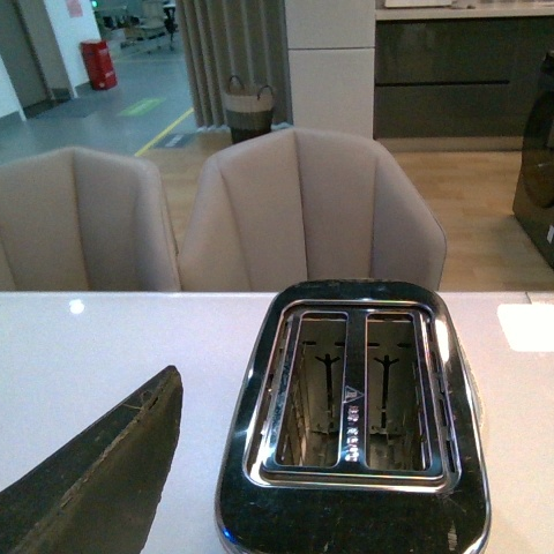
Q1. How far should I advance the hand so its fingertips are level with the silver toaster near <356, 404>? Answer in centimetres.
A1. Looks like 13.8 cm.

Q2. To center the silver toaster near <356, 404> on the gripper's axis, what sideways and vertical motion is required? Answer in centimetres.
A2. Go 0.7 cm to the right and 14.4 cm down.

